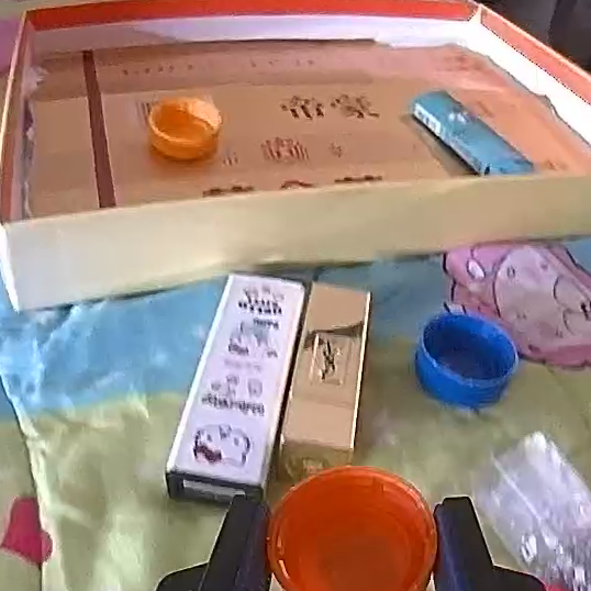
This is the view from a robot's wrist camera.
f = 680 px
[request] Which way should I push the blue cap at (464, 357) to get it farther from the orange lid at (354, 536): right or left, from the camera's view? Answer in JSON.
[reply] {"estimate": "right"}
[request] For a person standing opposite the camera and facing it, which side of the blue cap at (464, 357) is the orange lid on from their point of view, left or right? Answer in JSON.
[reply] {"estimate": "right"}
[request] A shout from the camera bounces off each object. Which of the orange lid or the blue cap at (464, 357) sends its echo back slower? Answer in JSON.
[reply] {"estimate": "the blue cap"}
